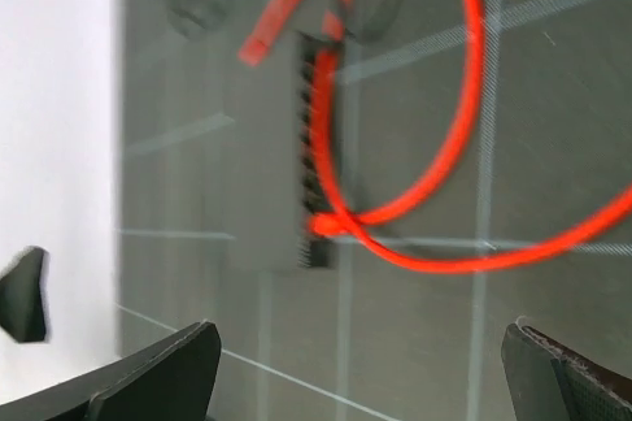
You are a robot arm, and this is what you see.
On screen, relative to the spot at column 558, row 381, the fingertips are higher.
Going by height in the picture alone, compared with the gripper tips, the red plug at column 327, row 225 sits higher.
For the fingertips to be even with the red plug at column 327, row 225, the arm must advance 15.2 cm.
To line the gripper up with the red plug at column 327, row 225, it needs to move 2.4 cm left.
